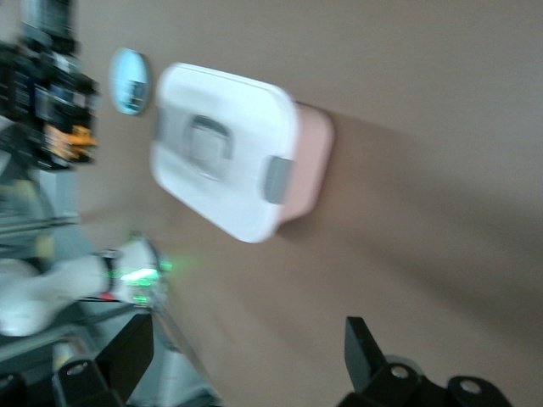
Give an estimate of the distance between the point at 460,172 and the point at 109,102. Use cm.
105.3 cm

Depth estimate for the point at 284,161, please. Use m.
0.445 m

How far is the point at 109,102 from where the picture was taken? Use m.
1.070 m

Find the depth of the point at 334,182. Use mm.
565 mm

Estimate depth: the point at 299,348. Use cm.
66.0 cm

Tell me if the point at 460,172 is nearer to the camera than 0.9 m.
yes

